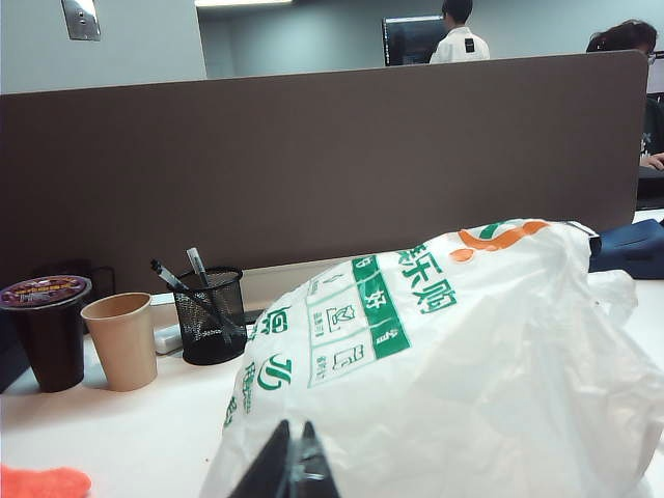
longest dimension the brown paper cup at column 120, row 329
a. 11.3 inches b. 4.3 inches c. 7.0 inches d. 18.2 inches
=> b
